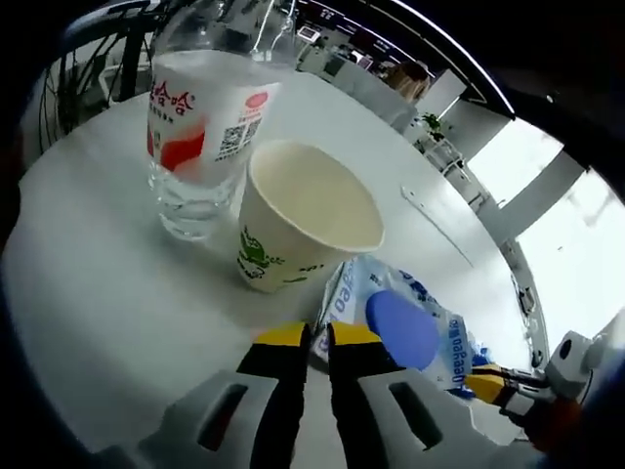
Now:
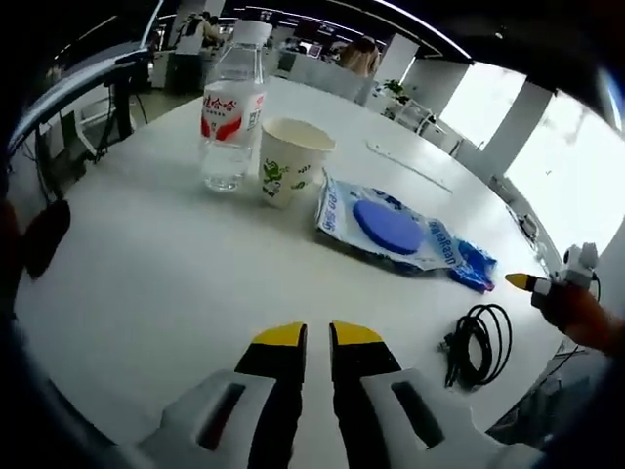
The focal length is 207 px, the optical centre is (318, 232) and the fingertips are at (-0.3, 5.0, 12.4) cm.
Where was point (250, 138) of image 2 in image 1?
[230, 168]
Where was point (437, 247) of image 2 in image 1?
[449, 359]
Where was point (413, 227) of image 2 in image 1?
[433, 331]
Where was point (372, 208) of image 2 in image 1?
[392, 303]
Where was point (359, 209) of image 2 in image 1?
[375, 306]
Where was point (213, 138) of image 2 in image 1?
[157, 161]
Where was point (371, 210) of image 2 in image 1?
[390, 307]
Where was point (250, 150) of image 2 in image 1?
[230, 188]
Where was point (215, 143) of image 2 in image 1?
[162, 170]
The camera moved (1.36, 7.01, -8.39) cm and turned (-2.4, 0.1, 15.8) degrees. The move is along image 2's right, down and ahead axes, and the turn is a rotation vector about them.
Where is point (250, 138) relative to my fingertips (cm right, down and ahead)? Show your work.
Same point in image 1: (230, 168)
Lens distortion: too large to triangulate
Estimated depth ≈ 17.3 cm
Right of the camera ≈ -6.4 cm
Down from the camera ≈ -8.9 cm
Offset = (right, down, depth) - fingertips = (-6.4, -8.9, 17.3) - (-0.3, 5.0, 12.4) = (-6.1, -13.9, 4.9) cm
Between the fingers? no
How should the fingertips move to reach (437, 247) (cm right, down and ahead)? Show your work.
Same point in image 1: (449, 359)
Lens distortion: too large to triangulate
Estimated depth ≈ 25.7 cm
Right of the camera ≈ 16.9 cm
Down from the camera ≈ 2.1 cm
Offset = (right, down, depth) - fingertips = (16.9, 2.1, 25.7) - (-0.3, 5.0, 12.4) = (17.2, -2.9, 13.3) cm
Between the fingers? no
